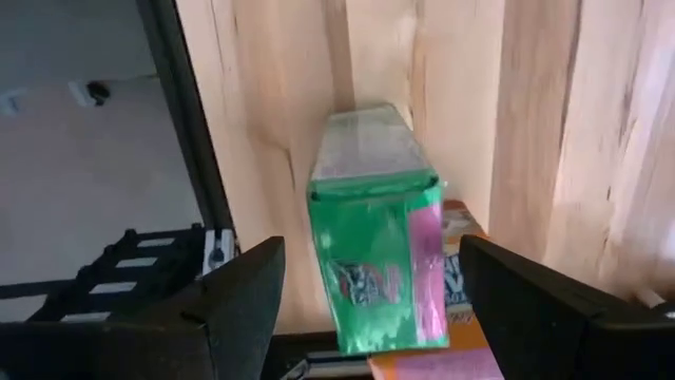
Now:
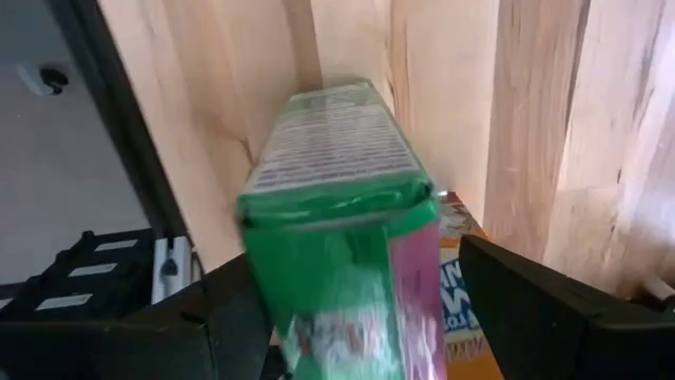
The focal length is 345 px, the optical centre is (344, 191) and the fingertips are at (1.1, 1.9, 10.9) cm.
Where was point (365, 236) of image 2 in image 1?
[392, 209]
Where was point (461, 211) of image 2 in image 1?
[467, 217]
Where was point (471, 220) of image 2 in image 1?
[476, 224]
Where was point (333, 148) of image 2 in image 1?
[370, 153]
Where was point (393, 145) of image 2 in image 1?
[413, 152]
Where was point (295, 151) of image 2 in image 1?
[342, 155]
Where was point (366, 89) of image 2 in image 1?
[391, 111]
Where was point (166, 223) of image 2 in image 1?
[215, 217]
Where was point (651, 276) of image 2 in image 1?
[643, 286]
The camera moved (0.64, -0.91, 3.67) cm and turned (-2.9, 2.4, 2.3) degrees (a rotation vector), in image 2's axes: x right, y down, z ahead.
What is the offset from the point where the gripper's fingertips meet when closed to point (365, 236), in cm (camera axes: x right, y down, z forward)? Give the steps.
Match in image 1: (392, 209)
Lens distortion: small
With the camera's turn undone = (392, 209) rotated by (2.9, -2.4, -2.3) degrees = (378, 190)
Parallax in y = 190 - 236 = -46 px
Pixels from centre = 190 - 191 = -1 px
Depth = (focal length * move down - pixels from centre * move ahead) / parallax = (345 * (-0.91) - (-1) * 3.67) / (-46) = (-313.95 - (-3.67)) / (-46) = -310.28 / (-46) = 6.7 cm
Right of the camera = (x - centre x) * depth / focal length = (365 - 344) * 6.7 / 345 = 0.4 cm
Down from the camera = (y - centre y) * depth / focal length = (236 - 191) * 6.7 / 345 = 0.9 cm
From the fingertips = (right, down, depth) - fingertips = (0.4, 0.9, 6.7) - (1.1, 1.9, 10.9) = (-0.7, -1.0, -4.2) cm
Between the fingers? no
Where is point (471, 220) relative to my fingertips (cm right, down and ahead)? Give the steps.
Match in image 1: (476, 224)
Lens distortion: small
With the camera's turn undone = (476, 224) rotated by (2.9, -2.4, -2.3) degrees = (460, 201)
Parallax in y = 201 - 220 = -19 px
Pixels from centre = 201 - 191 = 10 px
Depth = (focal length * move down - pixels from centre * move ahead) / parallax = (345 * (-0.91) - 10 * 3.67) / (-19) = (-313.95 - 36.7) / (-19) = -350.65 / (-19) = 18.5 cm
Right of the camera = (x - centre x) * depth / focal length = (471 - 344) * 18.5 / 345 = 6.8 cm
Down from the camera = (y - centre y) * depth / focal length = (220 - 191) * 18.5 / 345 = 1.6 cm
From the fingertips = (right, down, depth) - fingertips = (6.8, 1.6, 18.5) - (1.1, 1.9, 10.9) = (5.7, -0.3, 7.6) cm
Between the fingers? no
